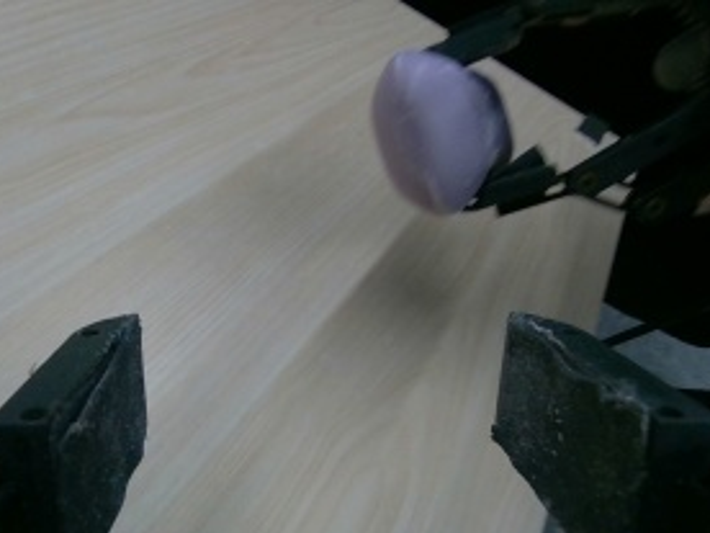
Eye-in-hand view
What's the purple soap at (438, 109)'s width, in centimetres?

It's about 4.5 cm across.

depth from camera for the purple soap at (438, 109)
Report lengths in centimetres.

It's 16.7 cm away.

